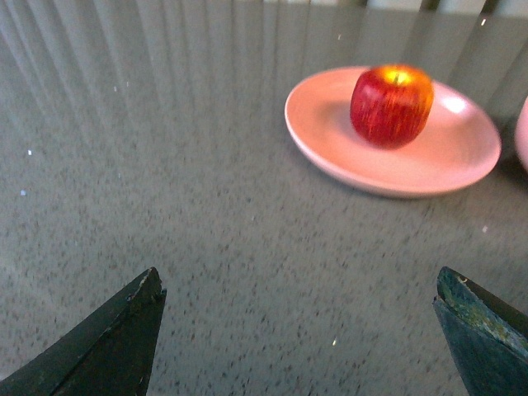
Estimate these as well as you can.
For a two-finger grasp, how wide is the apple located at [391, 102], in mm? Looks like 67 mm.
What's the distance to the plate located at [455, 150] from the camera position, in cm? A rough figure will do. Maybe 31 cm.
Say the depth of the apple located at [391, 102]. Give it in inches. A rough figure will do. The apple located at [391, 102] sits about 11 in away.
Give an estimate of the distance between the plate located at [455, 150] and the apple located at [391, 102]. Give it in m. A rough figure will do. Roughly 0.09 m in a straight line.
